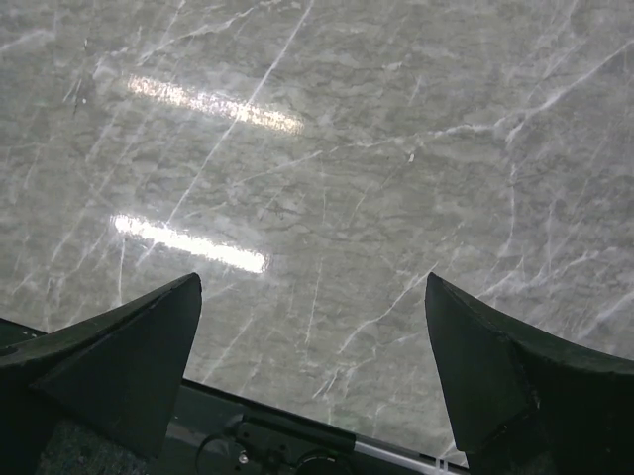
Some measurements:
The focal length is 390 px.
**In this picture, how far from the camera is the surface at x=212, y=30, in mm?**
365 millimetres.

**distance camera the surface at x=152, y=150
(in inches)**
15.2 inches.

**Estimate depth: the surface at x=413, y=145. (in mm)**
356 millimetres.

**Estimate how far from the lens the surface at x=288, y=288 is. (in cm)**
38.7 centimetres.

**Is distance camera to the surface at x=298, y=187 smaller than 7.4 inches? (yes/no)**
No.

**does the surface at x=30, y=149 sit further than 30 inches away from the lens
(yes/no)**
No.

